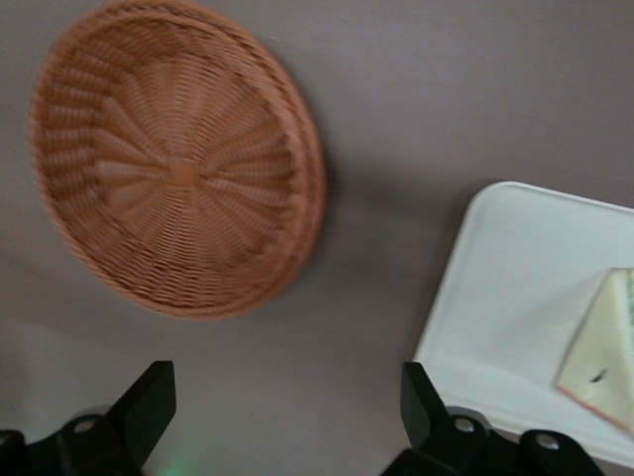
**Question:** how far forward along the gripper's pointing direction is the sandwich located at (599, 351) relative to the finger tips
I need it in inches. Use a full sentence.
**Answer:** The forward offset of the sandwich located at (599, 351) from the gripper's fingertips along the approach axis is 7.8 inches.

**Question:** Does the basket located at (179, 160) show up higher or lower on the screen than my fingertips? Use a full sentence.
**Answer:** The basket located at (179, 160) is higher in the photo.

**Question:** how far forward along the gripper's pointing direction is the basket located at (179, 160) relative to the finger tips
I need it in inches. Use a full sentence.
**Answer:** The forward offset of the basket located at (179, 160) from the gripper's fingertips along the approach axis is 9.6 inches.

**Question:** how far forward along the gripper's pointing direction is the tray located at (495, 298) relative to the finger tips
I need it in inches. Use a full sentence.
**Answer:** The forward offset of the tray located at (495, 298) from the gripper's fingertips along the approach axis is 8.5 inches.

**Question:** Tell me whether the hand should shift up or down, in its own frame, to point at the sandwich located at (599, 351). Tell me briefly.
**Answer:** It's down.

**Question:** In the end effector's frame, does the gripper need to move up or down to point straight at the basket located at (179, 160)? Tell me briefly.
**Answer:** You'd move up.

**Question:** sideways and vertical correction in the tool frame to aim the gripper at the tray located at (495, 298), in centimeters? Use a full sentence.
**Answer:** The gripper should go 19.0 centimeters to the right and 4.0 centimeters down.

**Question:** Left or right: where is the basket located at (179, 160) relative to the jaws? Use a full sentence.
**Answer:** The side of the gripper that the basket located at (179, 160) is on is the left.

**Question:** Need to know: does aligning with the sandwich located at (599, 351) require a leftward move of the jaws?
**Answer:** nope

